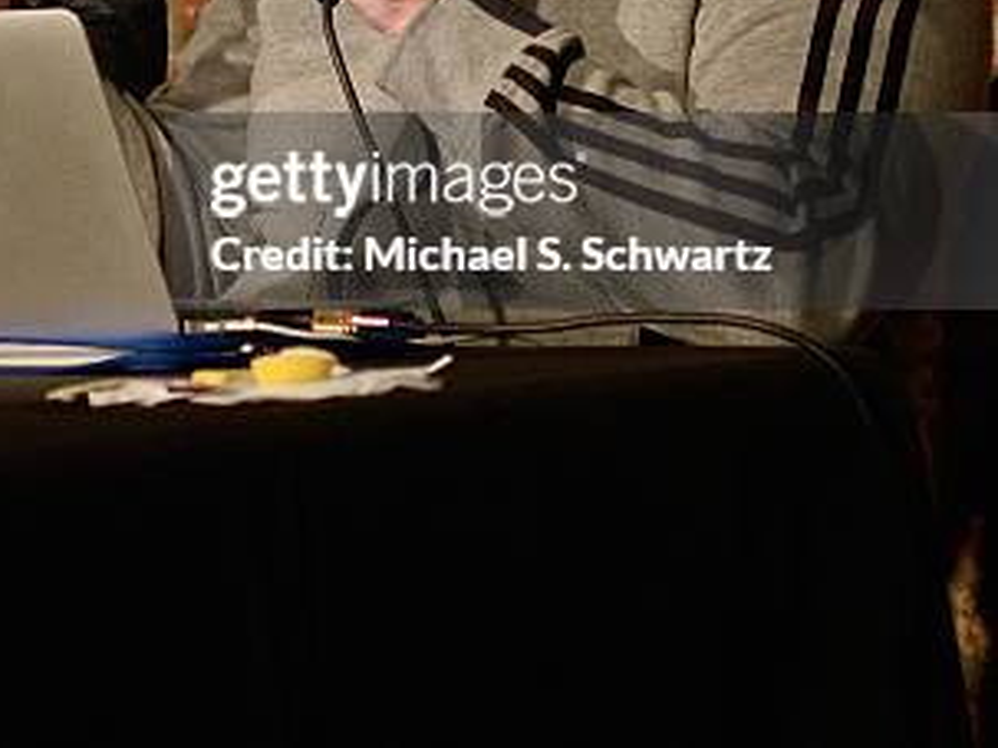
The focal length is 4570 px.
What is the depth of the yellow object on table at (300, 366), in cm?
276.7
